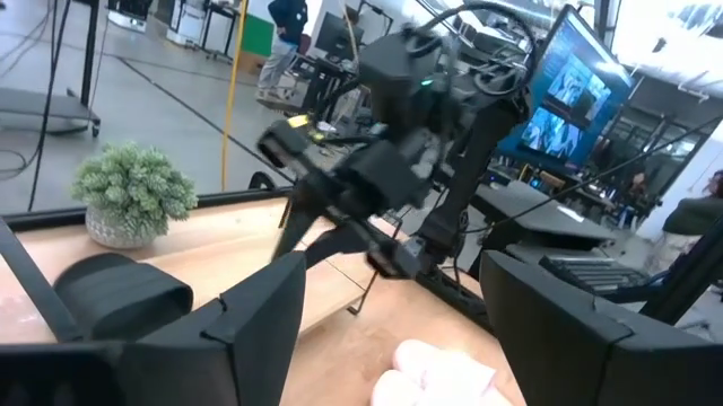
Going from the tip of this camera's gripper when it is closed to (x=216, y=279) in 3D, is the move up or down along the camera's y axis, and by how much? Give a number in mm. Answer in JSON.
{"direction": "down", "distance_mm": 74}

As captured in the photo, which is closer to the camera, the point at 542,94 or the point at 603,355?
the point at 603,355

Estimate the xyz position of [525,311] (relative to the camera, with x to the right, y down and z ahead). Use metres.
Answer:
(0.037, 0.024, 0.083)

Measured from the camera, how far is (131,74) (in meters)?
4.02

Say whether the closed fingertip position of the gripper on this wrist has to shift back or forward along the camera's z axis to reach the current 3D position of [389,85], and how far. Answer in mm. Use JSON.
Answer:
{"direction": "forward", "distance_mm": 183}

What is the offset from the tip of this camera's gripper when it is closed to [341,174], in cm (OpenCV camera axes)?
(-2.9, -4.6, 19.4)

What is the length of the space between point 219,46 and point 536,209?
219.74 inches

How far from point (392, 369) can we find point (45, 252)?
47.9 cm

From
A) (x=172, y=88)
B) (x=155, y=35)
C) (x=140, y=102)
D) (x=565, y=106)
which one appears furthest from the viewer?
(x=155, y=35)

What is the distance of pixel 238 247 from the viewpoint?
1.810ft

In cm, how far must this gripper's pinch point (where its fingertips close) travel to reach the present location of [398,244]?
21.5

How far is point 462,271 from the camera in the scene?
0.90 meters

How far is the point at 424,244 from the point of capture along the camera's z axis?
76.4 centimetres

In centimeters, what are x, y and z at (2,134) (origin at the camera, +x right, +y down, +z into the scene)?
(-207.7, -41.6, 208.1)

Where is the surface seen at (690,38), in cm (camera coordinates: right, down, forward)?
(387.5, -199.9, 430.2)

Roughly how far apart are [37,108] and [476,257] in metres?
2.81

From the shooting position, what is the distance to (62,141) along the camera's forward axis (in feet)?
7.52

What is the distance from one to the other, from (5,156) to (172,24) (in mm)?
4175

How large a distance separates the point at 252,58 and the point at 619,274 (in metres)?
5.20

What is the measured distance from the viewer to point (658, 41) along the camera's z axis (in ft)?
14.58

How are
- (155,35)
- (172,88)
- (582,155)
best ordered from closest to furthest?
(582,155)
(172,88)
(155,35)

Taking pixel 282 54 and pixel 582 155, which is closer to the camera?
pixel 582 155

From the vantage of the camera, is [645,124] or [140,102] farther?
[645,124]

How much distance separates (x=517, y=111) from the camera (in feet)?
1.85

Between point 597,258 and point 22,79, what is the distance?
3.61m

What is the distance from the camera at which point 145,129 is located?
293.2 cm

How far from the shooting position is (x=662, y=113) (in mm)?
4486
